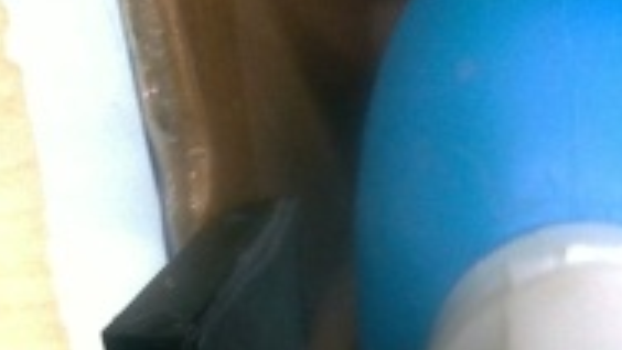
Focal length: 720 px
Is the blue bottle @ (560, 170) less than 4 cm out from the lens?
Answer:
No.
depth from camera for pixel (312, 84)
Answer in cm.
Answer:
It's roughly 15.0 cm from the lens.
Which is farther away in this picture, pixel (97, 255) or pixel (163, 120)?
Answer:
Pixel (97, 255), by depth.
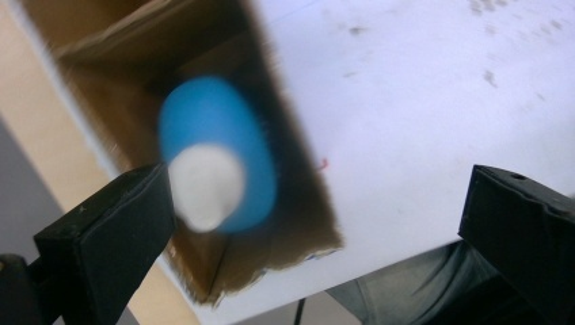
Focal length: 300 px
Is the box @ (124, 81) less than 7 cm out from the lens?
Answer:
No.
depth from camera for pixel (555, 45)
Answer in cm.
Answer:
It's roughly 28.8 cm from the lens.
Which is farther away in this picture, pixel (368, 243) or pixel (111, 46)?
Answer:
Pixel (368, 243), by depth.
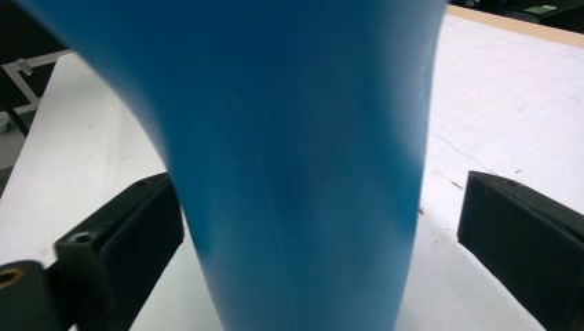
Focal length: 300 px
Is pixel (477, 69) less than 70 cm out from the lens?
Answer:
Yes.
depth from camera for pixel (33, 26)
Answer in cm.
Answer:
It's roughly 143.9 cm from the lens.
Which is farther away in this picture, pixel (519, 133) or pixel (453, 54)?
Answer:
Pixel (453, 54), by depth.
